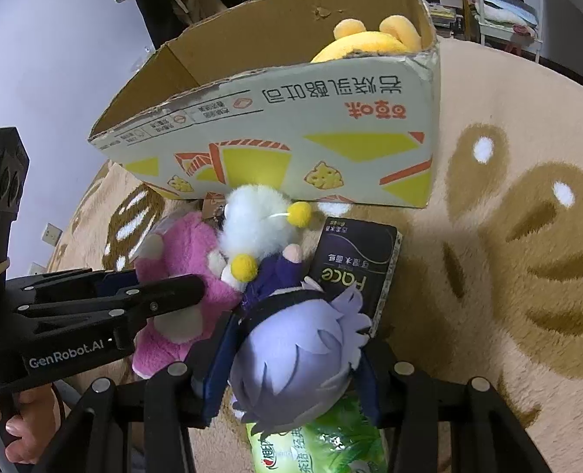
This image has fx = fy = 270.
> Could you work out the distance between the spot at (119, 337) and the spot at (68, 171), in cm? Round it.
About 123 cm
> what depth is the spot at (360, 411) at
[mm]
About 106 mm
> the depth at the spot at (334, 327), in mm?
About 95 mm
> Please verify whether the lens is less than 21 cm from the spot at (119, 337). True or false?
True
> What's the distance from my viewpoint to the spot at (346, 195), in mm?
About 168 mm
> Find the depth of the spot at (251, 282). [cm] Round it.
About 15 cm
